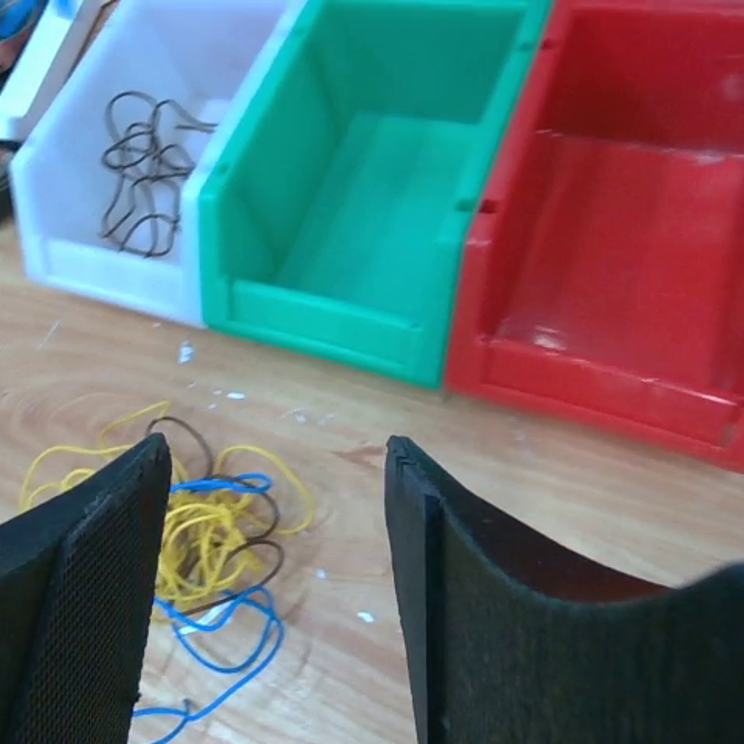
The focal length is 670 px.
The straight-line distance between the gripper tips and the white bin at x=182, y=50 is 34.8 centimeters.
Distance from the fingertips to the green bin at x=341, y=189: 26.0 centimeters.
